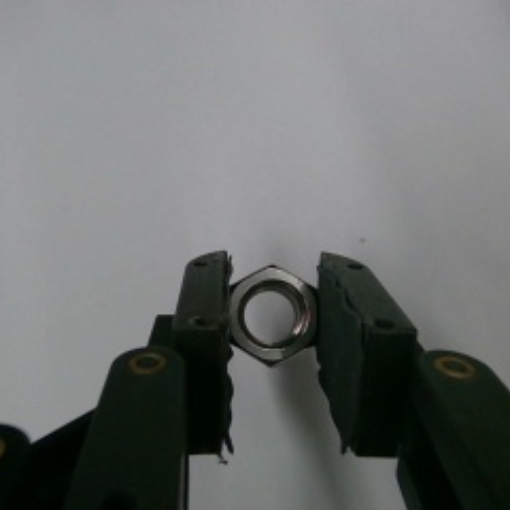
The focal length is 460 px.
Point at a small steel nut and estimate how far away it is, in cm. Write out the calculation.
Location: (268, 281)
Edges: (273, 266), (273, 364)
Apparent span = 364 - 266 = 98 px
Physical span ~ 2.2 cm
Depth = focal length * physical span / apparent span = 460 * 2.2 / 98 = 10.3 cm
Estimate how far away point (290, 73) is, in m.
0.158
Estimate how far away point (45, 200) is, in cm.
16.4
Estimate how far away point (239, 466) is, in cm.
12.7
